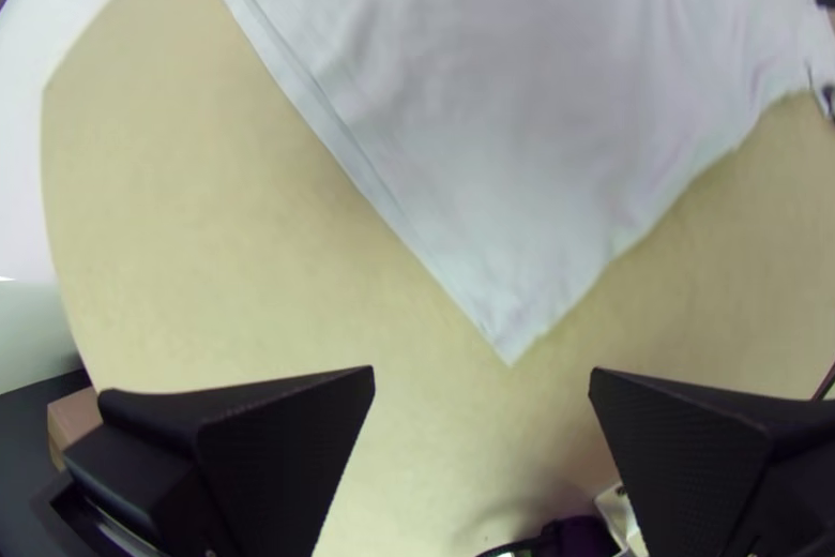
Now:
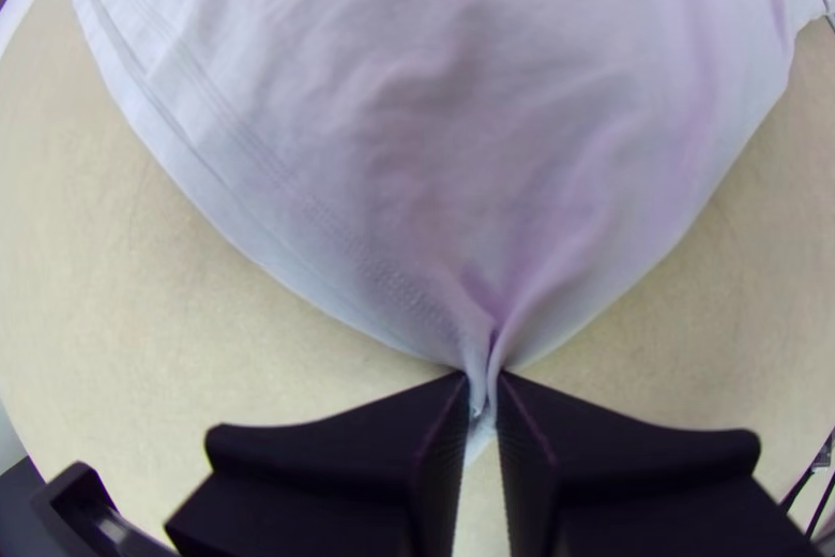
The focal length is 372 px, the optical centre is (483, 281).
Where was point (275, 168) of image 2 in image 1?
[411, 158]
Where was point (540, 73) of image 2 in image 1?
[572, 129]
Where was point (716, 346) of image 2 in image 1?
[675, 317]
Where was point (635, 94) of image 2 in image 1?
[629, 146]
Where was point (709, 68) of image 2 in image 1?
[686, 131]
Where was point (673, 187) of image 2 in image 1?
[648, 206]
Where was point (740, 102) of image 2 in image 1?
[707, 155]
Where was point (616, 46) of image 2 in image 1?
[621, 115]
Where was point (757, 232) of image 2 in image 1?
[711, 244]
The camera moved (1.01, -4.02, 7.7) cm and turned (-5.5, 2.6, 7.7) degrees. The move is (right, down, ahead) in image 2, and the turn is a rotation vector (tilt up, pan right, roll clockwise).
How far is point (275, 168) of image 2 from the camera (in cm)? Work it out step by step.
Match in image 1: (411, 158)
Lens distortion: too large to triangulate
Depth by eye ≈ 9.9 cm
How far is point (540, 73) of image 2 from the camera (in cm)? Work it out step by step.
Match in image 1: (572, 129)
Lens distortion: too large to triangulate
Depth by eye ≈ 10.8 cm
